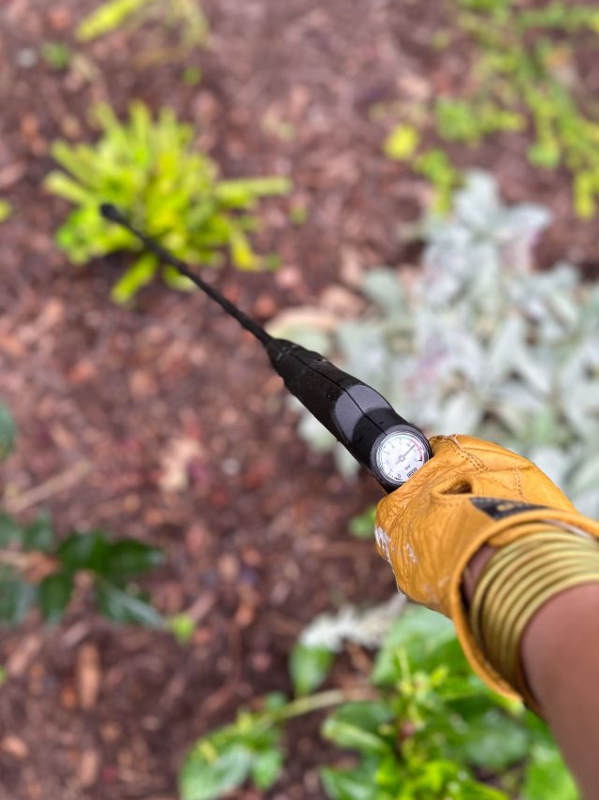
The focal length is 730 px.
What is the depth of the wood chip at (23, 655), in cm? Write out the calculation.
Endpoints: (38, 633), (8, 677)
True size ≈ 14.6 cm
Size in the image = √((38 − 8)² + (677 − 633)²) = 53 px
Distance from the camera = focal length × true size / size in the image = 730 × 14.6 / 53 = 201.1 cm
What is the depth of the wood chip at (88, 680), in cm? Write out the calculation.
Endpoints: (88, 642), (88, 710)
True size ≈ 18.5 cm
Size in the image = 710 − 642 = 68 px
Distance from the camera = focal length × true size / size in the image = 730 × 18.5 / 68 = 198.6 cm
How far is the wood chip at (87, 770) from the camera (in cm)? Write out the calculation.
Endpoints: (93, 748), (85, 787)
True size ≈ 10.2 cm
Size in the image = √((93 − 85)² + (787 − 748)²) = 40 px
Distance from the camera = focal length × true size / size in the image = 730 × 10.2 / 40 = 186.1 cm
